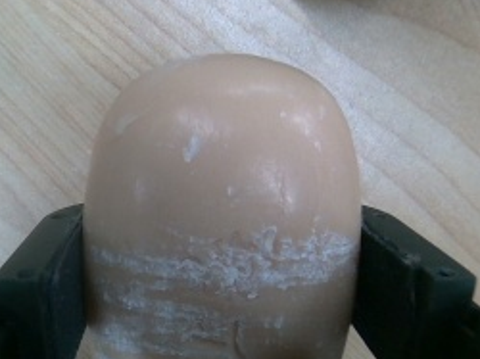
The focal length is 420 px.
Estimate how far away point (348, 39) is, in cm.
11.7
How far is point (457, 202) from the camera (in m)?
0.129
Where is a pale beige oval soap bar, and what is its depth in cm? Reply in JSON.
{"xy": [223, 206], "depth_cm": 7.2}
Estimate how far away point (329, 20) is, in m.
0.115
